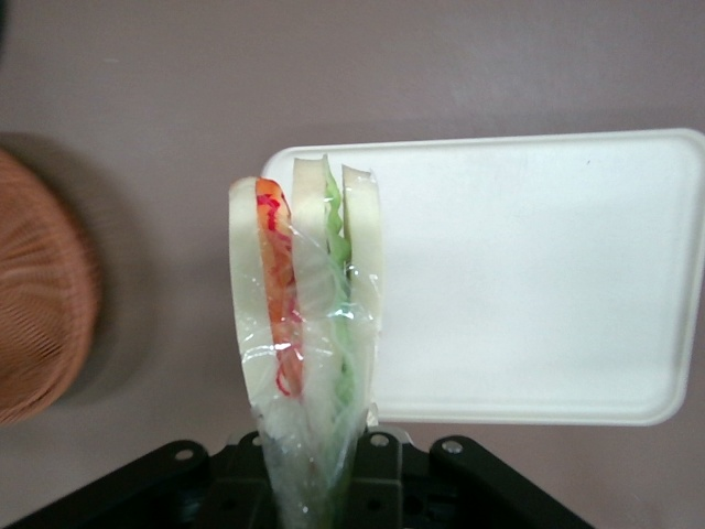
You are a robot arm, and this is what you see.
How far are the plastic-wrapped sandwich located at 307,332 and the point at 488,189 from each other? 0.28m
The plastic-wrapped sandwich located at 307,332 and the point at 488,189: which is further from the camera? the point at 488,189
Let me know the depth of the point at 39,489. 0.50m
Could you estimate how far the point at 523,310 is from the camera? 0.39m
